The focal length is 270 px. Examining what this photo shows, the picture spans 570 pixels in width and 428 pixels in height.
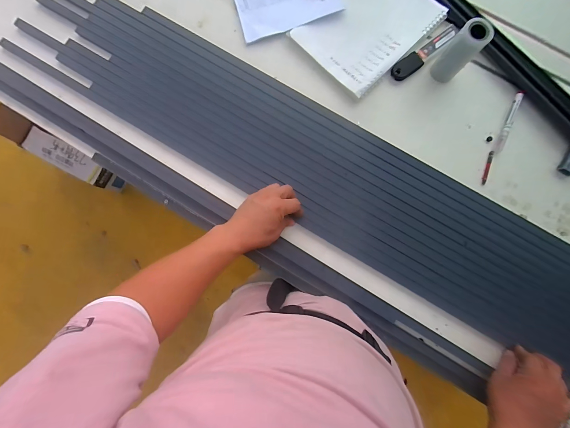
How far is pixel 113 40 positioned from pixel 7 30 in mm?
221

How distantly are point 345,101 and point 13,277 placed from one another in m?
1.90

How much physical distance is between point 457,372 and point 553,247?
30.0 cm

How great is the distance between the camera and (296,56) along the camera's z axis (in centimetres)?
53.7

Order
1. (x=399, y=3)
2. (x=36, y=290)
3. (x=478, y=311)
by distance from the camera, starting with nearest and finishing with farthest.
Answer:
1. (x=478, y=311)
2. (x=399, y=3)
3. (x=36, y=290)

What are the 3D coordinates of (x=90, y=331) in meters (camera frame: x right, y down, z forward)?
(-0.194, 0.117, 0.268)

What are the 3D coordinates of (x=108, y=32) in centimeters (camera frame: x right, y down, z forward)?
(-35.8, -36.8, 54.9)

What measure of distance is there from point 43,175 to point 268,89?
5.602 ft

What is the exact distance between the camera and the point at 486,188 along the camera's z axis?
1.689 feet

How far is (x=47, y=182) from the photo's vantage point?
1.55m

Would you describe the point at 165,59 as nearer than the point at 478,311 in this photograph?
No

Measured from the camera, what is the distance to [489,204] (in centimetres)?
52.0

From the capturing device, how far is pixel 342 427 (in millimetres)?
235

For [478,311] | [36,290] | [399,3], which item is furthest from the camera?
[36,290]

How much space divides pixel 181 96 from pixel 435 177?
530mm

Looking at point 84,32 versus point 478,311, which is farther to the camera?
point 84,32

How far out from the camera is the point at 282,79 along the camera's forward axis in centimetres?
53.6

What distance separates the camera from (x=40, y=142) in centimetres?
124.7

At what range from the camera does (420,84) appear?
1.775ft

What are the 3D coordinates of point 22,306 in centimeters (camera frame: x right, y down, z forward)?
(-134.3, 47.6, 138.2)

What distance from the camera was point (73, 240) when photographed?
4.749 feet

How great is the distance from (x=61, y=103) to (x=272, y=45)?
0.44 metres
